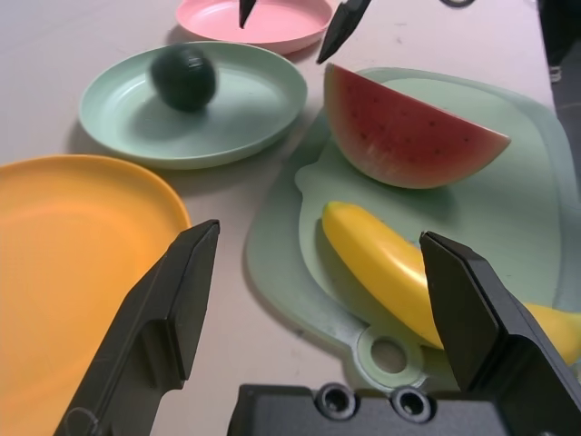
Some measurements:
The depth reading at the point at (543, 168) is 289mm.
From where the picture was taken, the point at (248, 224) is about 250mm away.
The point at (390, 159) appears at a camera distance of 260mm.
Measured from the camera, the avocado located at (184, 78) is 292mm away.
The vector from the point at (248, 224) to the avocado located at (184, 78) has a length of 139mm.
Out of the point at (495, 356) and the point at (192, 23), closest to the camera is the point at (495, 356).
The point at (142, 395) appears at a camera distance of 76mm.
